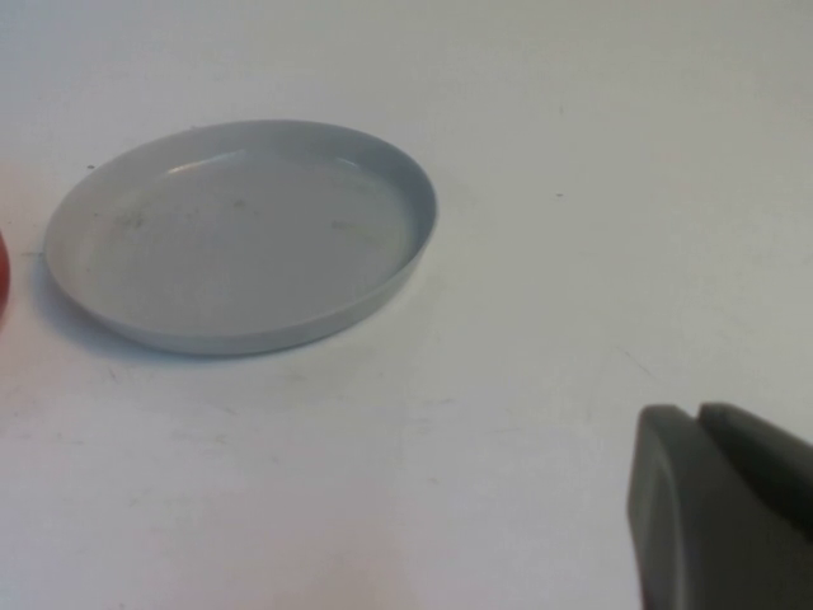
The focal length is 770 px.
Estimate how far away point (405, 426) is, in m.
0.305
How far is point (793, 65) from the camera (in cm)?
54.9
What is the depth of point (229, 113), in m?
0.501
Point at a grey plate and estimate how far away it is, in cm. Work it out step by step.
Position in the image: (258, 235)
Endpoints: (47, 262), (435, 213)
Span in pixels = √((435 - 47)² + (262 - 213)²) = 391 px
Actual span ≈ 18.7 cm
Depth = focal length · actual span / span in pixels = 770 · 18.7 / 391 = 36.8 cm
